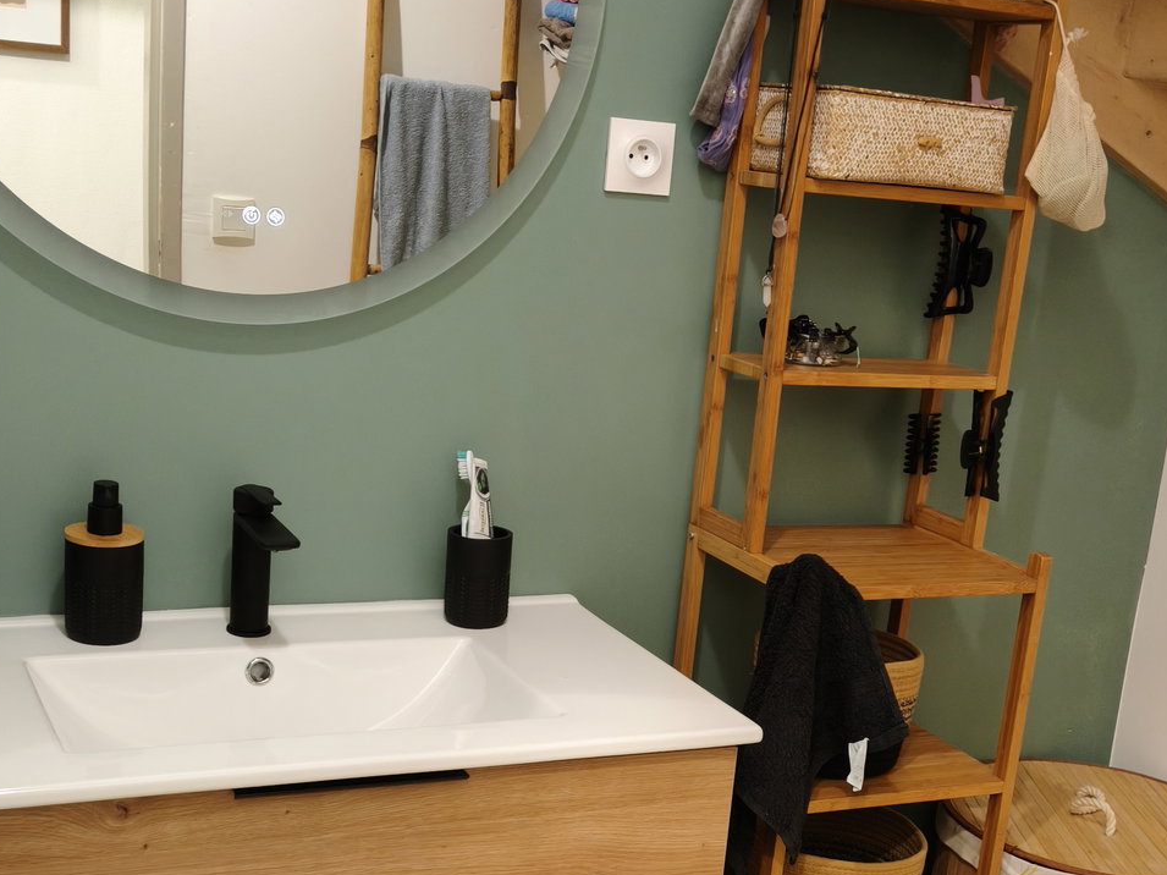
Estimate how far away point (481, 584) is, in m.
1.901
